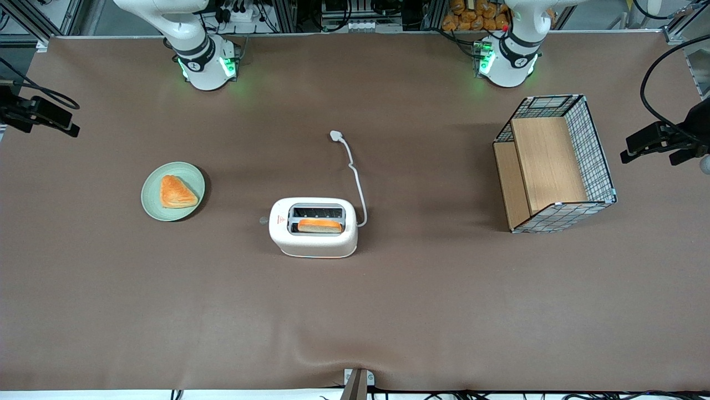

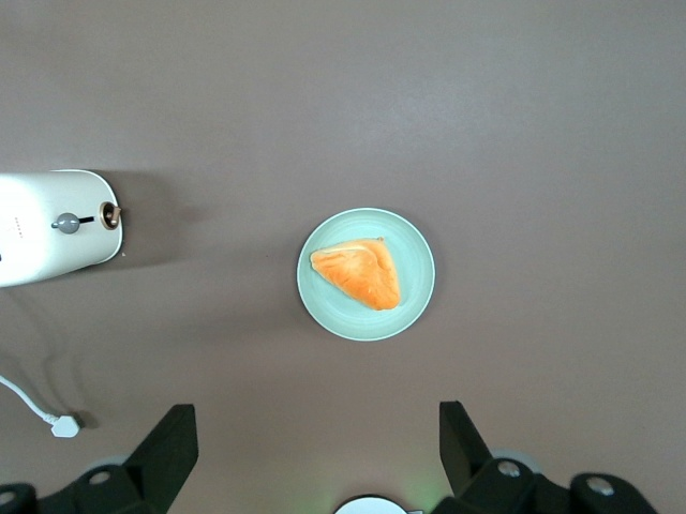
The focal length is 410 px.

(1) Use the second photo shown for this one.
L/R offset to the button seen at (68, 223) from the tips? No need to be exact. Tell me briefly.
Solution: Around 311 mm to the left.
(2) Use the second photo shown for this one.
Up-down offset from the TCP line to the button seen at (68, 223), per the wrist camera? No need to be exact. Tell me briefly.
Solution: 52 mm up.
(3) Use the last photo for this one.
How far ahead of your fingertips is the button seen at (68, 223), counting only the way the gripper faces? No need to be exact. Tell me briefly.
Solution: About 320 mm, forward only.
